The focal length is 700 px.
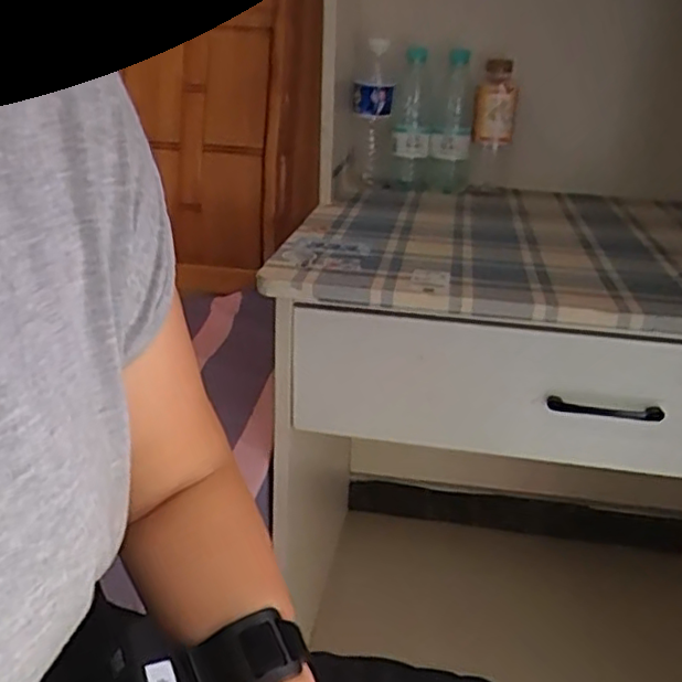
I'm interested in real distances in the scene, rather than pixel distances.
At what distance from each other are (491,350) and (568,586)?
2.833 feet

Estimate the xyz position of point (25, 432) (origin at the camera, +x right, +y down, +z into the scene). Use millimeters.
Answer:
(-103, 30, 231)

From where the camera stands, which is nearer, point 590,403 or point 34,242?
point 34,242

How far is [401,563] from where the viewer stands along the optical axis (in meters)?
1.429

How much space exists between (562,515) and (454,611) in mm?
307

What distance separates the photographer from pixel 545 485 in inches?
55.03

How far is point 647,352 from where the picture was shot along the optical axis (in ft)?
2.416

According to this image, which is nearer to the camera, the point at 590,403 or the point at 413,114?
the point at 590,403

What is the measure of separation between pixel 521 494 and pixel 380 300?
912mm

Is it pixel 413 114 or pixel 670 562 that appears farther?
pixel 670 562

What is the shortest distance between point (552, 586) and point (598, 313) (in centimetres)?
94.1

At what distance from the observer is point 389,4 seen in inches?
40.21

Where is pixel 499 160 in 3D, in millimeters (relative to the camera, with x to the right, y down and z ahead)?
(253, -288, 1121)

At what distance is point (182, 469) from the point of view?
1.229ft

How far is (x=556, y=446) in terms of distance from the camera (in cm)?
75.6

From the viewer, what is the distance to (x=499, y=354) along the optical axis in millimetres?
759

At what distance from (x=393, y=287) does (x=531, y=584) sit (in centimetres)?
96.7

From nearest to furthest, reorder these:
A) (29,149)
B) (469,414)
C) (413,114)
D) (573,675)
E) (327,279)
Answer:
(29,149) < (327,279) < (469,414) < (413,114) < (573,675)

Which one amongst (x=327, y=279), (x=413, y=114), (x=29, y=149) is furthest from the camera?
(x=413, y=114)

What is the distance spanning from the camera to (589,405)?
2.392 feet

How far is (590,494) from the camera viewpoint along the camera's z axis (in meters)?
1.385

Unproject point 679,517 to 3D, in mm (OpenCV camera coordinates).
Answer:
(640, 333, 1329)

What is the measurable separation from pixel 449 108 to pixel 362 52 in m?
0.154
